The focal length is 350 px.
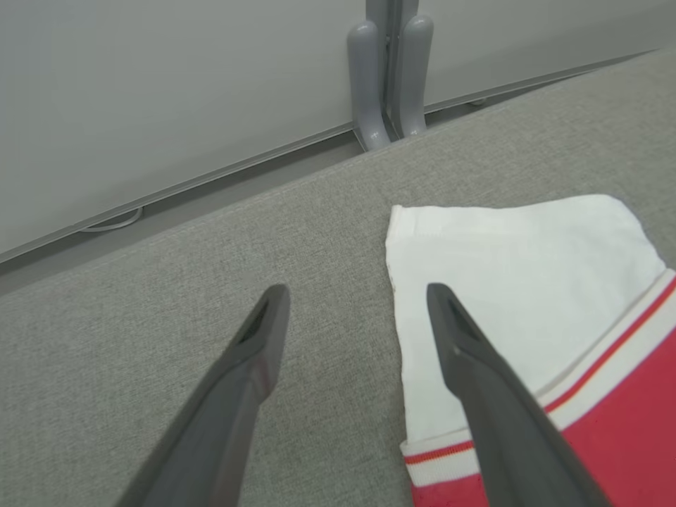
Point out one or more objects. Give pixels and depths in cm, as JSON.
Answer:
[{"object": "grey post", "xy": [387, 77], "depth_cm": 51.4}]

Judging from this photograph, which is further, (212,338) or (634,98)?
(634,98)

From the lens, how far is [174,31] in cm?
36.2

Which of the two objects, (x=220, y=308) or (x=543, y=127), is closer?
(x=220, y=308)

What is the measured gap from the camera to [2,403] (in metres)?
0.17

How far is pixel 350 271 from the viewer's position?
0.601 feet

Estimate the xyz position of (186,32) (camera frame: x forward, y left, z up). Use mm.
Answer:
(368, 155, 228)

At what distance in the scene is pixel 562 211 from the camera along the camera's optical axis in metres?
0.18

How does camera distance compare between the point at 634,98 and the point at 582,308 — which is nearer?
the point at 582,308

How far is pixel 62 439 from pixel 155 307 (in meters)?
0.07

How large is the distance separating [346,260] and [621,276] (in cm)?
14.6

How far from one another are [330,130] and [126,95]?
284 mm

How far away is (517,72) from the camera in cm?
54.9

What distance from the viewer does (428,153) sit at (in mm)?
218

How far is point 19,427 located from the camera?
0.17m

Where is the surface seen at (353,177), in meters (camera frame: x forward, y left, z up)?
(0.215, -0.010, 0.047)

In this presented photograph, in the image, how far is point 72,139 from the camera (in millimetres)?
416

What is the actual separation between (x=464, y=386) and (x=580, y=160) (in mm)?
192
